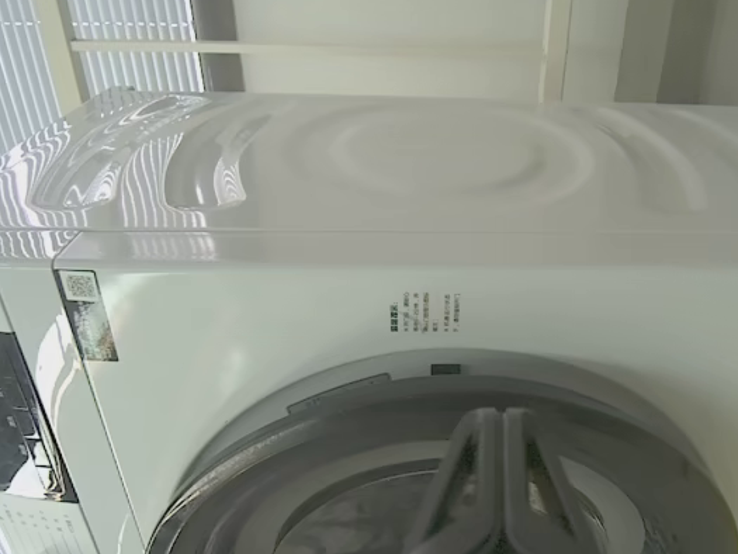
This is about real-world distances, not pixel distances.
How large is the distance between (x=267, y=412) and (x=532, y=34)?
1.140 meters

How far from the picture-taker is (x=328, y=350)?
48.0cm

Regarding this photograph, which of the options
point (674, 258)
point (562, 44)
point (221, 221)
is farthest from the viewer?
point (562, 44)

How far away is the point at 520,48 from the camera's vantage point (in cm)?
138.8

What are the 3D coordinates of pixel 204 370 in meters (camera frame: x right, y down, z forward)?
(-0.112, 0.065, 0.490)

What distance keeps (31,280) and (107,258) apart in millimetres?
51

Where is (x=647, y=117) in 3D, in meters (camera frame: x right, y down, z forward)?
(0.315, -0.184, 0.783)

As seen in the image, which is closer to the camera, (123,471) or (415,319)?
(415,319)

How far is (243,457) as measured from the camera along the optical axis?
1.528 feet

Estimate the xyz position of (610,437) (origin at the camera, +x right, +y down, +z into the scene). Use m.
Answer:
(0.161, 0.108, 0.444)

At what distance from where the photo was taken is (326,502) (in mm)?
527

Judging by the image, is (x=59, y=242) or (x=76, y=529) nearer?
(x=59, y=242)

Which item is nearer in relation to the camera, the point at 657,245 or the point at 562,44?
the point at 657,245

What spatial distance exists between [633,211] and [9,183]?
18.88 inches

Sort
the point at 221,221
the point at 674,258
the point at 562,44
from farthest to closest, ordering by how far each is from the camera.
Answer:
the point at 562,44 > the point at 221,221 > the point at 674,258

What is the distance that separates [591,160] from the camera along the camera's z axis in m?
0.638

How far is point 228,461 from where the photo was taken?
47.2 centimetres

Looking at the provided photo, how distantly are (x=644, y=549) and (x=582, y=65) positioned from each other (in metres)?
1.114

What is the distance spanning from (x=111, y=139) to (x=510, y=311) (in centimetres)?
42.7

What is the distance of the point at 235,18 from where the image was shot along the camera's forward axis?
1.449 metres

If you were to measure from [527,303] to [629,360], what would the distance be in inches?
3.59

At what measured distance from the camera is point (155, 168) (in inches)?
24.43

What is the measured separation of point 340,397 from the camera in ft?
1.507
